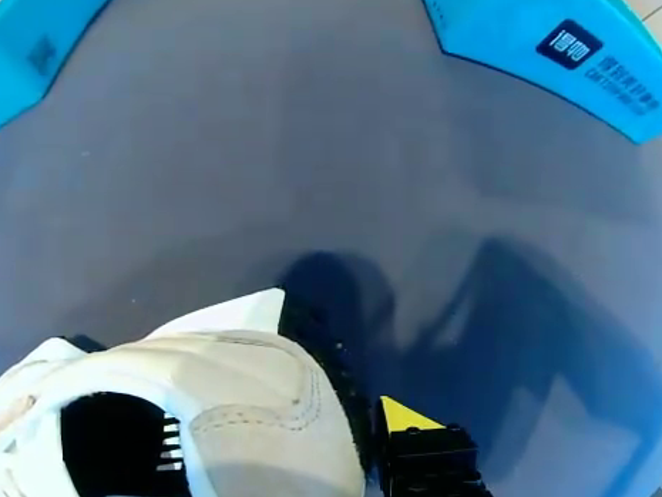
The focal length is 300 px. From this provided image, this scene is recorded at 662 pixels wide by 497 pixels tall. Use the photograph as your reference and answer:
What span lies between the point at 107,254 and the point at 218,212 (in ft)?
0.28

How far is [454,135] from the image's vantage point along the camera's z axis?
0.648 ft

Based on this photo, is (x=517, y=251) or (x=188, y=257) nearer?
(x=188, y=257)

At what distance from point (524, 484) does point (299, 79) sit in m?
0.37

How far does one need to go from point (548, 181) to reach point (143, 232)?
0.31 m

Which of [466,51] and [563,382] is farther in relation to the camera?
[466,51]

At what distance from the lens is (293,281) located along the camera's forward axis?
0.17m

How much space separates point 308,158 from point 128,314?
14.8 cm

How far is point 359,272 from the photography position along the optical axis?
0.17 metres

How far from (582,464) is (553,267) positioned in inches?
8.52

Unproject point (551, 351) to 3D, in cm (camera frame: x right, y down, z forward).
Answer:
(17.0, 7.4, 17.5)

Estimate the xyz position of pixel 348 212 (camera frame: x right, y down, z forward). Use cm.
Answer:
(1.0, -2.1, 17.7)

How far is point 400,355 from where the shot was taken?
16.5 centimetres

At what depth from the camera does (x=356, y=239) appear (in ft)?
0.57

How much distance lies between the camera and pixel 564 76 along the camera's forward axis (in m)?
0.20

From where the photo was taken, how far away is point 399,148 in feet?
0.62

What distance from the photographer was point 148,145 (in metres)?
0.17

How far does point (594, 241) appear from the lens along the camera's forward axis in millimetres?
200

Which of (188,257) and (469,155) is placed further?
(469,155)

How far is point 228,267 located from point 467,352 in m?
0.16

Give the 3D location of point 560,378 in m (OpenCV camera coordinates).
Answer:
(0.184, 0.098, 0.172)
